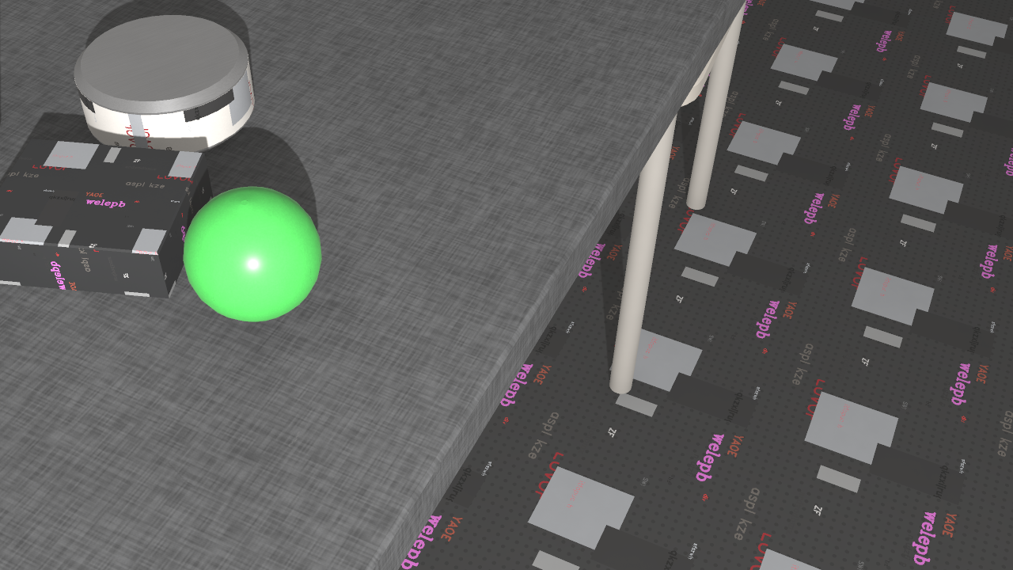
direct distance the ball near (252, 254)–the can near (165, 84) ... 5.8 inches
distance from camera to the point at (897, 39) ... 79.5 inches
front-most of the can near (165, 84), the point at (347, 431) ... the point at (347, 431)
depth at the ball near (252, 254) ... 17.7 inches
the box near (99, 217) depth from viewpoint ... 19.4 inches
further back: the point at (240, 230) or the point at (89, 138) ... the point at (89, 138)
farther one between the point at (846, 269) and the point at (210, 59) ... the point at (846, 269)
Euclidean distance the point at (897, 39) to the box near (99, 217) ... 71.0 inches
